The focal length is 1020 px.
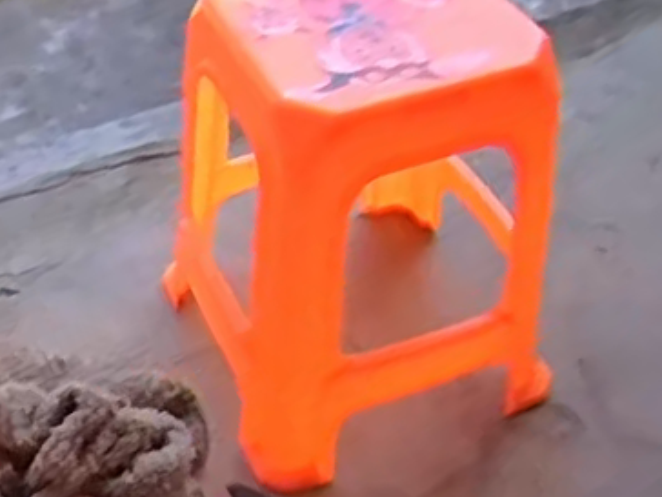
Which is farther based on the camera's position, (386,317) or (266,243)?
(386,317)

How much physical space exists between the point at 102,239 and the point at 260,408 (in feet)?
1.163

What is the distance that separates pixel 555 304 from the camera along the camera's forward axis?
1135mm

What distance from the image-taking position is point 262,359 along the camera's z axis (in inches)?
38.35

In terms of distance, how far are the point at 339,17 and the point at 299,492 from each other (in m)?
0.472

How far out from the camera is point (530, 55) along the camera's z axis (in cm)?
85.5

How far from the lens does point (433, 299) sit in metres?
1.338

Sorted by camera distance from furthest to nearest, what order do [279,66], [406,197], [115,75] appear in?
[115,75] → [406,197] → [279,66]

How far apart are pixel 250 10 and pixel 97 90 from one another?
1.484m

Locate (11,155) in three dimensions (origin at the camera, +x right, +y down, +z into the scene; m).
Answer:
(-0.520, -0.151, 1.632)

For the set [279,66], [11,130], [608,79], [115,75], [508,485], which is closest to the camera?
[279,66]

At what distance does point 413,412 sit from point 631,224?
0.406 metres

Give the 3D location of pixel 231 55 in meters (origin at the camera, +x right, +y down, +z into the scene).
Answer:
(-0.087, -0.170, 0.894)

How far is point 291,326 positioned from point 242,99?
0.214 metres

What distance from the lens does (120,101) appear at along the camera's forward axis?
2.168 m

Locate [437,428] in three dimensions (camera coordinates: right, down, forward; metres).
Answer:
(0.115, 0.195, 1.121)

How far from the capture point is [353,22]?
0.891 metres

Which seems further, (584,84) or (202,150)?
(584,84)

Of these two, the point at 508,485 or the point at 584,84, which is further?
the point at 584,84

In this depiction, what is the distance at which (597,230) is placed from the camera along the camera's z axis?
1.356m

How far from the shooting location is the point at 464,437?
111.5 cm

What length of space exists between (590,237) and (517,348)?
36.0 cm

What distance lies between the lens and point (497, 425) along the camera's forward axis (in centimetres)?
110.1
